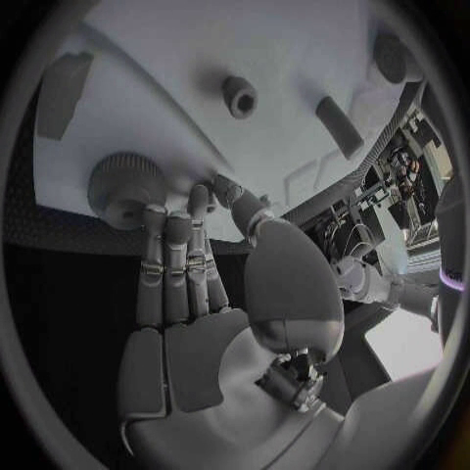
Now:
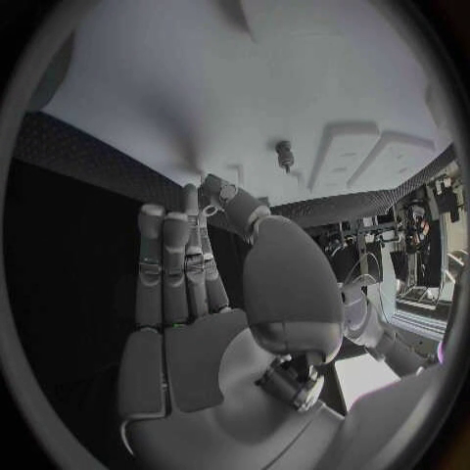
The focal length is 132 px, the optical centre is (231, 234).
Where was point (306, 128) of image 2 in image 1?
[274, 185]
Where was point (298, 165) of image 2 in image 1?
[275, 199]
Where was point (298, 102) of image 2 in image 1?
[266, 179]
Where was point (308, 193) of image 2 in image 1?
[289, 207]
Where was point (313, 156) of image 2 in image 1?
[283, 191]
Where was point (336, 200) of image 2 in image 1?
[313, 199]
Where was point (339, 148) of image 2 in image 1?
[296, 183]
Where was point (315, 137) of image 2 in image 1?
[280, 185]
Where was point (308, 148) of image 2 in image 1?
[278, 190]
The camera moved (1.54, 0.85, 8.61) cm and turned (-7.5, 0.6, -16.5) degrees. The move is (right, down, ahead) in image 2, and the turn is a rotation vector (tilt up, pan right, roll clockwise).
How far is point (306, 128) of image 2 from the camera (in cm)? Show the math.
Same point in image 1: (274, 185)
Lens distortion: too large to triangulate
Depth by eye ≈ 8.1 cm
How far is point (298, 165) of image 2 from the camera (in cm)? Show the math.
Same point in image 1: (275, 199)
Lens distortion: too large to triangulate
Depth by eye ≈ 12.9 cm
